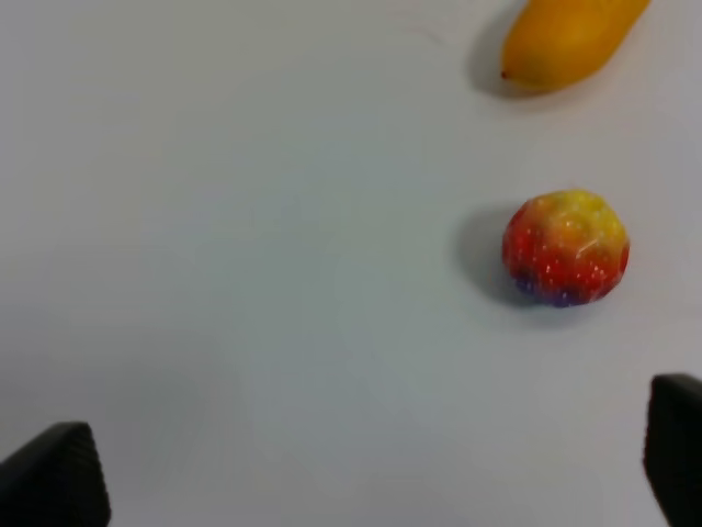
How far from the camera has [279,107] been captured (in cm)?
49.5

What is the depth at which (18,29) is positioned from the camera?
1.831 feet

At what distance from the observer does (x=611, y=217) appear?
1.210 feet

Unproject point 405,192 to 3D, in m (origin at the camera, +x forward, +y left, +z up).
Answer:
(0.455, -0.038, 0.045)

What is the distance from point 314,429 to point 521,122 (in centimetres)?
25.0

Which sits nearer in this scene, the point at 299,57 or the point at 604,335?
the point at 604,335

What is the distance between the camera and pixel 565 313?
0.41m

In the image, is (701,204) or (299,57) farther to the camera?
(299,57)

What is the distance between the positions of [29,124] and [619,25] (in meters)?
0.43

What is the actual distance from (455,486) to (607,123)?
10.24 inches

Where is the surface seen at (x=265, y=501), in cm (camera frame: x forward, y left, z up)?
(38.9, 4.9, -14.0)

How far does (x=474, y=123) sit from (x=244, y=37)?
19.6cm

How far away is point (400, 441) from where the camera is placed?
1.287 ft

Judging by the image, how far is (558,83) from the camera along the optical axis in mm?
431

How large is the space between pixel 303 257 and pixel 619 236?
0.20 meters

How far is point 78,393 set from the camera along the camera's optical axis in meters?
0.43

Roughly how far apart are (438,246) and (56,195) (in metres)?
0.28

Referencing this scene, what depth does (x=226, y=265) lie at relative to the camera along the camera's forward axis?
0.45 m

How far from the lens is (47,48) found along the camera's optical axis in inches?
21.48

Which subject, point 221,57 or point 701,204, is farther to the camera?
point 221,57

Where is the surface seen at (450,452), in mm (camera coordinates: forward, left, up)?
(387, -58, -112)
